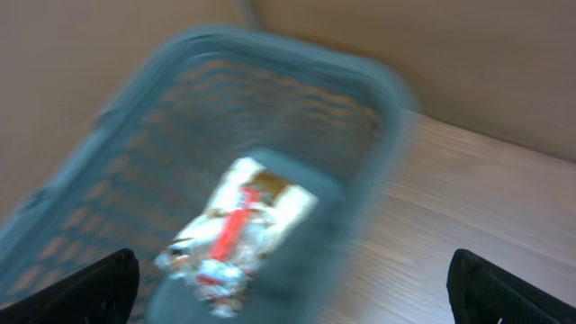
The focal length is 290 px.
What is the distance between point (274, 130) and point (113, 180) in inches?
9.20

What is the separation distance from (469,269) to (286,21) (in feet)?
2.012

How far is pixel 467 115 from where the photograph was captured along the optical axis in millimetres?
518

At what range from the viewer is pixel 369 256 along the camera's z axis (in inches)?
18.37

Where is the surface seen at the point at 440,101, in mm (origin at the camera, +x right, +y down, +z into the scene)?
(275, -112, 529)

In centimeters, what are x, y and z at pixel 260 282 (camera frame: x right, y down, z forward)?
(-4.4, 18.5, 45.3)

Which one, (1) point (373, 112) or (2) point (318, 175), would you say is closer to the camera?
(1) point (373, 112)

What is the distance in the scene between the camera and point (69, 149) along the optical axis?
394mm

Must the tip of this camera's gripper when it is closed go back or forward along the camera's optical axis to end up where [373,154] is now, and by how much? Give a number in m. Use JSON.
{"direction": "forward", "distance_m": 0.153}

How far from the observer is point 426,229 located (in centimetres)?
46.8

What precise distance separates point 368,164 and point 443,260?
0.991ft

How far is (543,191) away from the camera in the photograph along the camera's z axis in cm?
45.7

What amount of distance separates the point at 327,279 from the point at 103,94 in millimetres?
400

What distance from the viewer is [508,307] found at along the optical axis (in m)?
0.065

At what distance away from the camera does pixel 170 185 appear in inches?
16.56

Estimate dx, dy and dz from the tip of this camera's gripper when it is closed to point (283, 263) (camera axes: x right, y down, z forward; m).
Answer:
(-0.007, 0.124, 0.364)

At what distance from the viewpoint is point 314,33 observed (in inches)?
22.87

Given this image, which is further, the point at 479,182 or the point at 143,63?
the point at 479,182

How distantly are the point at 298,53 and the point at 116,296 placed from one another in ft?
0.862

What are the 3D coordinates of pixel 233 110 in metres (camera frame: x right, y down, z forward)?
(-0.084, -0.079, 0.441)

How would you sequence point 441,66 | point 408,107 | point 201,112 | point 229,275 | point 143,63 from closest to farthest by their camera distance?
point 408,107 < point 143,63 < point 201,112 < point 229,275 < point 441,66

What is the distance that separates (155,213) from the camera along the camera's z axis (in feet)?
1.364

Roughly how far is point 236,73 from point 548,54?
0.391 metres

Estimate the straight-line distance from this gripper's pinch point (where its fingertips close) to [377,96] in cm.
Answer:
21.4

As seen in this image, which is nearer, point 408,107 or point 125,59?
point 408,107

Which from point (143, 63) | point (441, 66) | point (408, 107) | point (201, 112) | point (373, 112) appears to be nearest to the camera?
point (408, 107)

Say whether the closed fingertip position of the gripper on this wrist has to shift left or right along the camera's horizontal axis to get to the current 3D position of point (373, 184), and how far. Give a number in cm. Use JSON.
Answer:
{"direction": "right", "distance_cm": 6.5}
